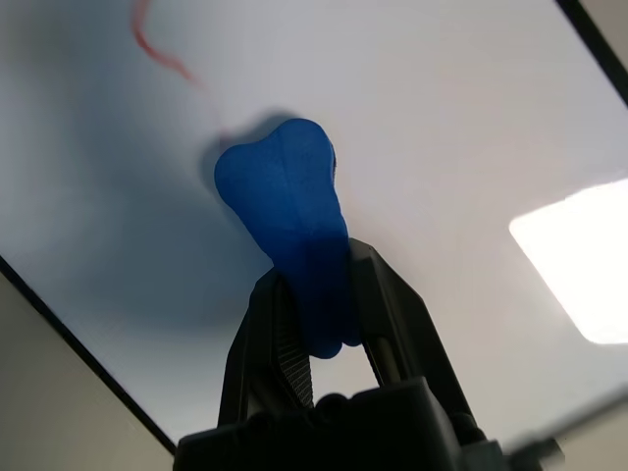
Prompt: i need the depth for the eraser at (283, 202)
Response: Approximately 0.123 m

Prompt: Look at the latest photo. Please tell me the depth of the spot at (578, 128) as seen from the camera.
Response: Approximately 0.143 m

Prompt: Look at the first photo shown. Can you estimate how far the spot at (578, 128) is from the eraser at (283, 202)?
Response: Approximately 0.115 m

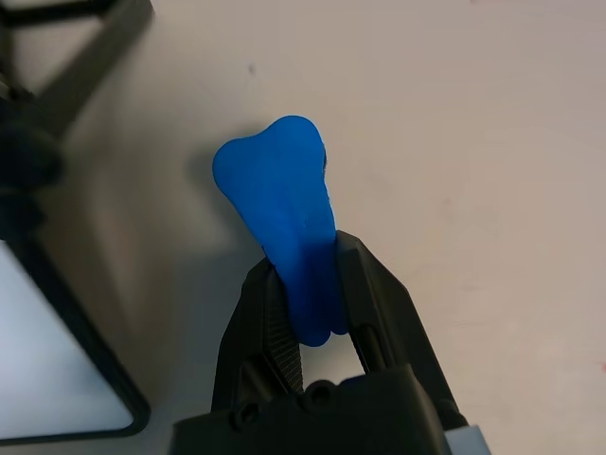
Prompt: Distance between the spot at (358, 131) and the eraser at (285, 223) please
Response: Approximately 0.061 m

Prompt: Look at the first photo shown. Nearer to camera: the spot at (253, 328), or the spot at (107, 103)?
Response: The spot at (253, 328)

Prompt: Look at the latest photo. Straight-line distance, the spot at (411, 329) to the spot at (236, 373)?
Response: Approximately 0.042 m

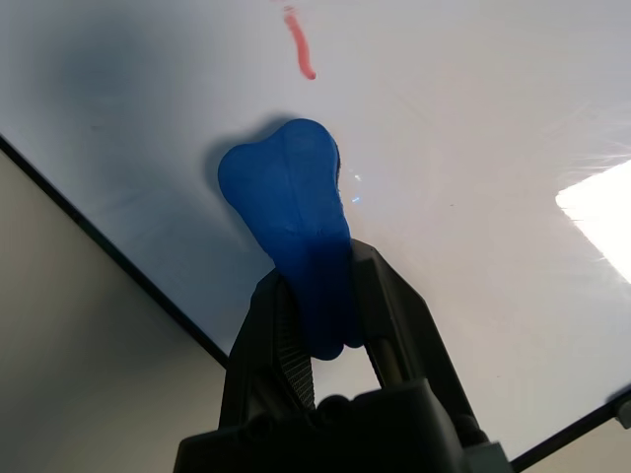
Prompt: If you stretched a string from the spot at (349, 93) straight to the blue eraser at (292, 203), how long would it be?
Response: Approximately 0.049 m

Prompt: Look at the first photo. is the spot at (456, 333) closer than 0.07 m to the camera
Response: Nope

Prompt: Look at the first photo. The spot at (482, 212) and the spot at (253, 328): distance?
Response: Approximately 0.105 m

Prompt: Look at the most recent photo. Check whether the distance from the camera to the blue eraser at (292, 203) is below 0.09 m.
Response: Nope

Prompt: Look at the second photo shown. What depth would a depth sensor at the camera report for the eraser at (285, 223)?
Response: Approximately 0.120 m

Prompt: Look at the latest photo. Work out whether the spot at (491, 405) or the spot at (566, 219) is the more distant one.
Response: The spot at (491, 405)

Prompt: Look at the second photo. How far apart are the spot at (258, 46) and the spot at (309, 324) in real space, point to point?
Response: Approximately 0.111 m

